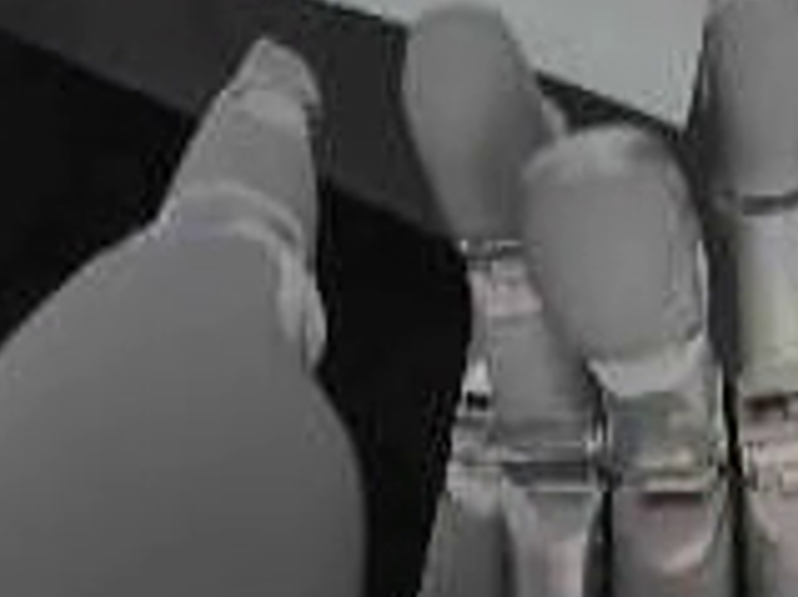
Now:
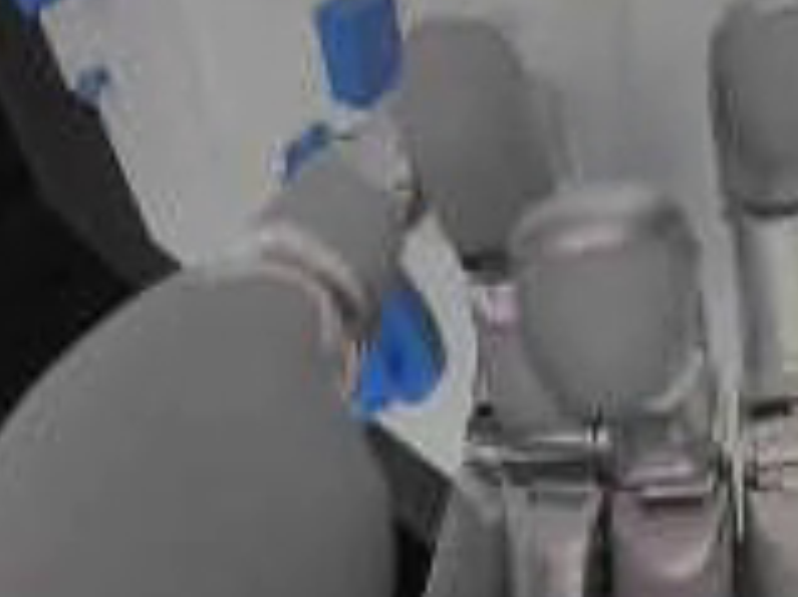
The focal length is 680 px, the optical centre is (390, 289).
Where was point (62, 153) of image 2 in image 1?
out of view
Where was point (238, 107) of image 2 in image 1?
out of view
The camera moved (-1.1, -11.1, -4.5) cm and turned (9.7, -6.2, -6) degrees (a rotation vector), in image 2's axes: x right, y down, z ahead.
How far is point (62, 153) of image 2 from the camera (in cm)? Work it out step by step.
Same point in image 1: out of view, so can't triangulate
Depth by eye ≈ 52.1 cm
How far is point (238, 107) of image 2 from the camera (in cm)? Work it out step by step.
Same point in image 1: out of view, so can't triangulate
Depth by eye ≈ 24.9 cm
